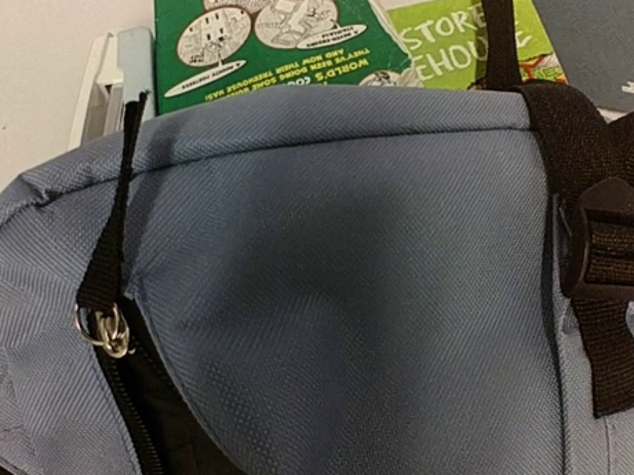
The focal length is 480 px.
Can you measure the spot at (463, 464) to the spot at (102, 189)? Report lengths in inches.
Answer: Around 4.4 inches.
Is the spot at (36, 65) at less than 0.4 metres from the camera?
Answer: Yes.
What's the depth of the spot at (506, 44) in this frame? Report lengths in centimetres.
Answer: Around 22.3 centimetres.
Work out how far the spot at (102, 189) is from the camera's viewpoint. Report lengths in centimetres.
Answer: Around 11.2 centimetres.
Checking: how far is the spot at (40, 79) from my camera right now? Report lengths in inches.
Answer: Around 10.8 inches.
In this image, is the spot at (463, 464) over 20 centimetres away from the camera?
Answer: No.
